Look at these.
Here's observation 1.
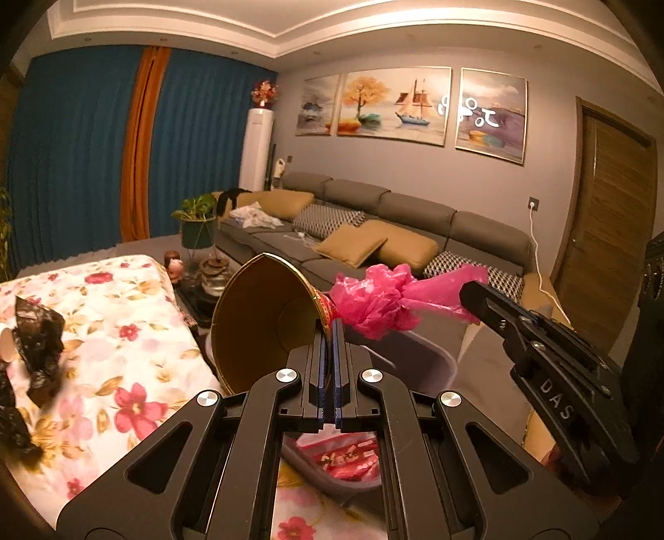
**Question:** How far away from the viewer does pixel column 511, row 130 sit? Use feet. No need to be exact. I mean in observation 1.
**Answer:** ~4ft.

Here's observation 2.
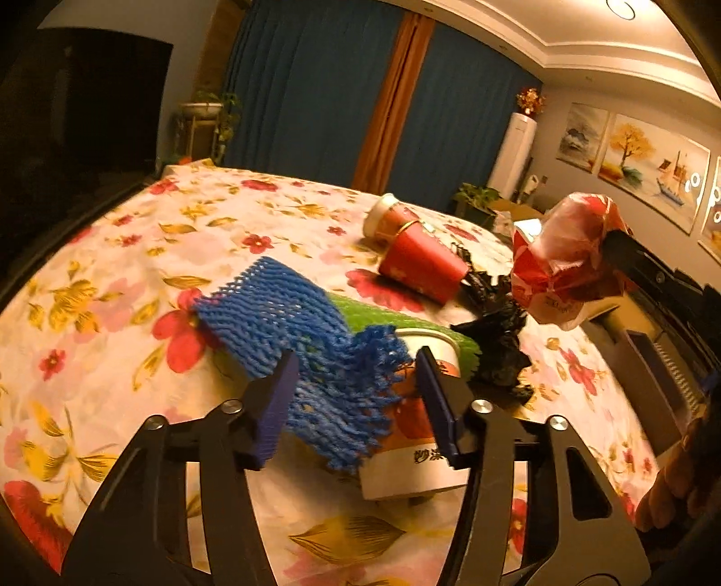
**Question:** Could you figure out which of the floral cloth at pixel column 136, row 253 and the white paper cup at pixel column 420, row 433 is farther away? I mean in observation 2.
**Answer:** The floral cloth.

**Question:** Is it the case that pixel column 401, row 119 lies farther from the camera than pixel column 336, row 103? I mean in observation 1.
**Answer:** No.

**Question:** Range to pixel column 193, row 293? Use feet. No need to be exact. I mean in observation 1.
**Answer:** ~3ft.

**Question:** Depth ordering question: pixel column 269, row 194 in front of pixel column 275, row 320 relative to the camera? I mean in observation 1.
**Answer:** No.

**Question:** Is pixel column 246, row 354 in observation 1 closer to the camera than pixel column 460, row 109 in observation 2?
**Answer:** Yes.

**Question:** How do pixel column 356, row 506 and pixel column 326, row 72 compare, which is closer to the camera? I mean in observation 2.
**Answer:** Pixel column 356, row 506.

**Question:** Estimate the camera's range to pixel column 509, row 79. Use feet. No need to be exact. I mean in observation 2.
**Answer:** ~7ft.

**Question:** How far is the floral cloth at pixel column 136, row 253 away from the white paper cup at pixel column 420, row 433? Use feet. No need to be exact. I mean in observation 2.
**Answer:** ~1ft.

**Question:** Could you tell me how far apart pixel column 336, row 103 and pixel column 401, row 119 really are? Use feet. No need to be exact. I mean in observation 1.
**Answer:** ~3ft.

